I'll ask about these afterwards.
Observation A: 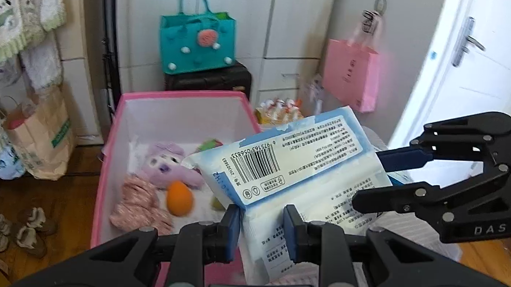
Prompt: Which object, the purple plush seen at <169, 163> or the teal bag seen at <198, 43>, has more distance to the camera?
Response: The teal bag.

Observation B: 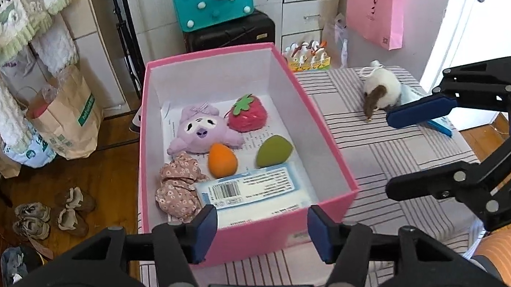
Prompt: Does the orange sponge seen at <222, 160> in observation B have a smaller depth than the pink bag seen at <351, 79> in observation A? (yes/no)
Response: Yes.

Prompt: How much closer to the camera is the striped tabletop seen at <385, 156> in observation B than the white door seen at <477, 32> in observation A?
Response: 35.5 cm.

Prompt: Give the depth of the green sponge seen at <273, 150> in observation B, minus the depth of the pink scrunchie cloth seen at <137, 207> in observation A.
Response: 8.1 cm.

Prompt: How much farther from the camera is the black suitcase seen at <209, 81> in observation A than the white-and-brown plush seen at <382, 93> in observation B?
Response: 59.3 cm.

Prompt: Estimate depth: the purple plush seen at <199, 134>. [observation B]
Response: Approx. 38.5 cm.

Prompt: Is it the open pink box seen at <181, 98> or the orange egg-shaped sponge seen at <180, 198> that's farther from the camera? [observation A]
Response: The open pink box.

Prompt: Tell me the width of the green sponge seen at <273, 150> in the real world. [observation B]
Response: Approx. 5.1 cm.

